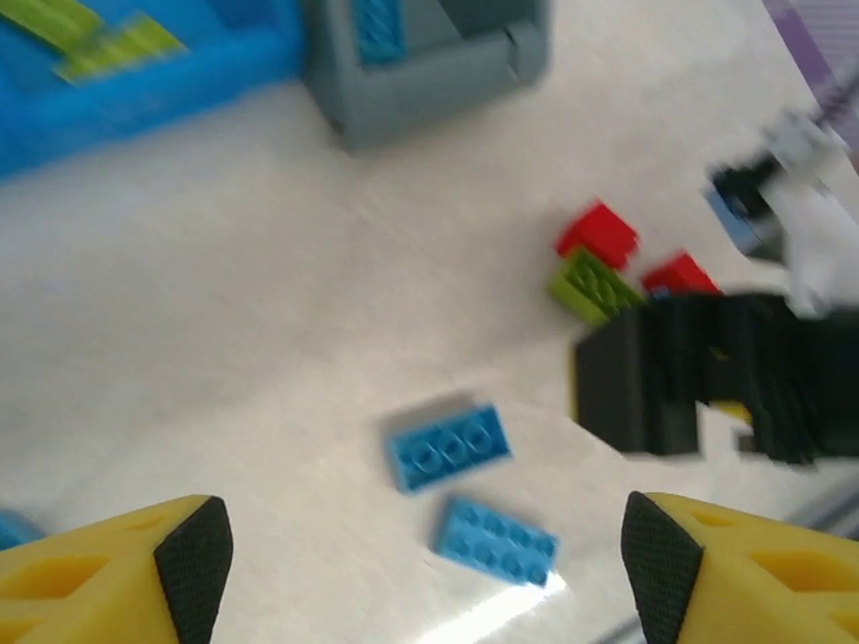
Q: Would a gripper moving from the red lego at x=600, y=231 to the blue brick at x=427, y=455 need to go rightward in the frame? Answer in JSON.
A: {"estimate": "no"}
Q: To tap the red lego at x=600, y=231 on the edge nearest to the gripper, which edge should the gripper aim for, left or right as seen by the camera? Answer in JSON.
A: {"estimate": "left"}
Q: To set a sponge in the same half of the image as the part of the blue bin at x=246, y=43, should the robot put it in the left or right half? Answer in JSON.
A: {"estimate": "left"}
